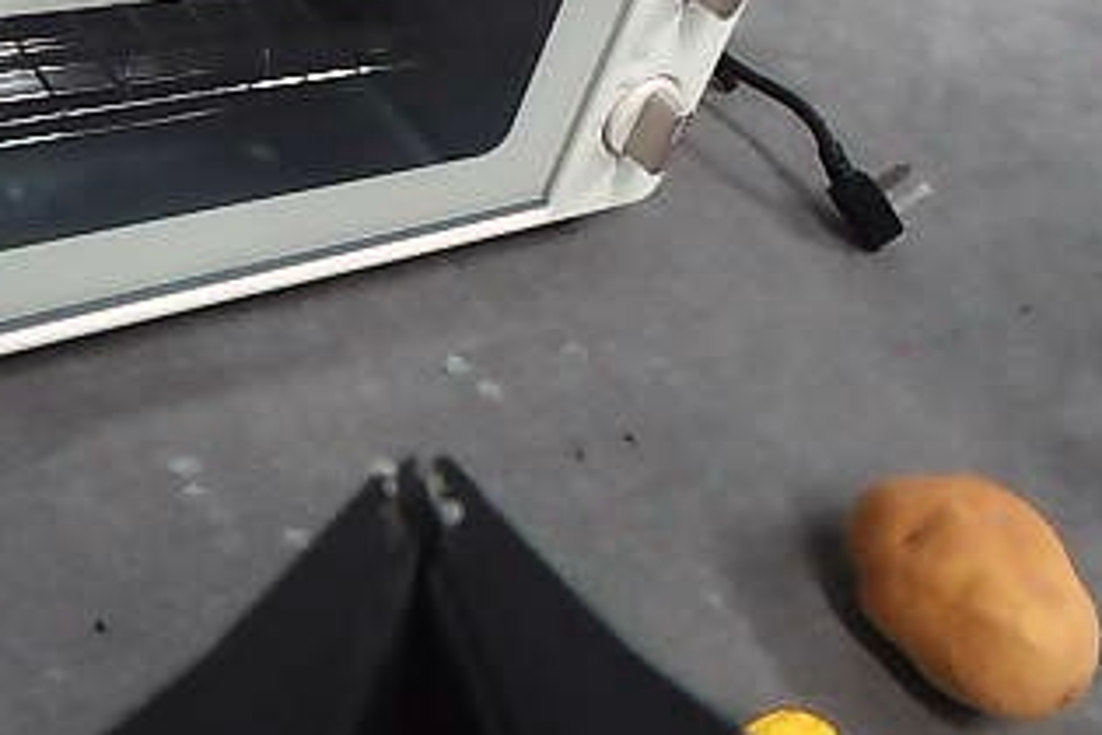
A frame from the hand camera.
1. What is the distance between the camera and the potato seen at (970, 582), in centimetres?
51.3cm
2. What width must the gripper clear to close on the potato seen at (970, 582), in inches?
2.5in
